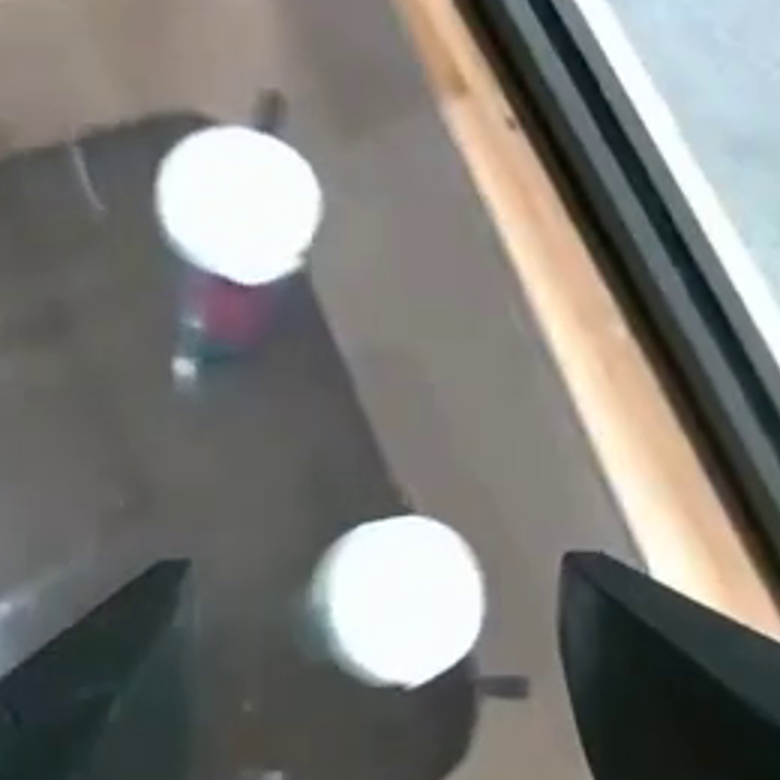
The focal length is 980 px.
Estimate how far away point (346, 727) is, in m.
0.22
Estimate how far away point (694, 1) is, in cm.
134.8
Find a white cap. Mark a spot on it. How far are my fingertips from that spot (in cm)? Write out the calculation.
Where the fingertips would meet: pixel (400, 608), depth ≈ 10.9 cm
White cap: pixel (235, 190), depth ≈ 17.3 cm
Ahead = object depth − fingertip depth = 17.3 − 10.9 = 6.4 cm
Right of the fingertips ≈ -2.3 cm
Down from the fingertips ≈ -6.3 cm
Total distance = √(ahead² + right² + down²) = √(6.4² + (-2.3)² + (-6.3)²) = 9.3 cm
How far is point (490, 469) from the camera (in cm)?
23.9
